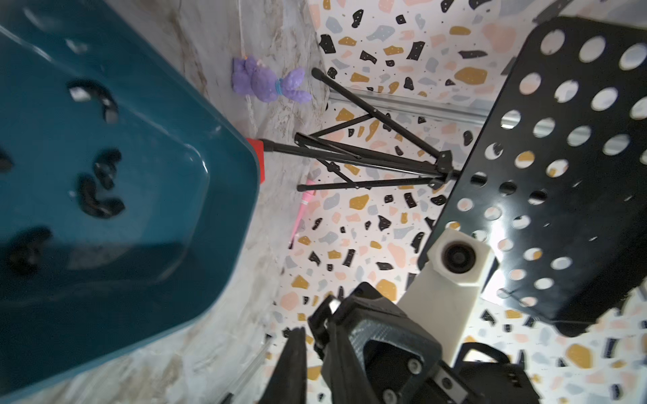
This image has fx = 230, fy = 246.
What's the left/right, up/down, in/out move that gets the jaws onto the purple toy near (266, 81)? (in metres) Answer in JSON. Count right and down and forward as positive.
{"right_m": -0.057, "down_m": -0.093, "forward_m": 0.214}
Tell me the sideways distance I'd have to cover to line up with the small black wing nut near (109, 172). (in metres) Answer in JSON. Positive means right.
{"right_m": -0.149}
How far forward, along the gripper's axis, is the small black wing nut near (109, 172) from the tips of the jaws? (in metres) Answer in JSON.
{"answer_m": 0.093}
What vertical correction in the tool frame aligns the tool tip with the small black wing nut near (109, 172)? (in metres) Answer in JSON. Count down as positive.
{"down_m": -0.038}
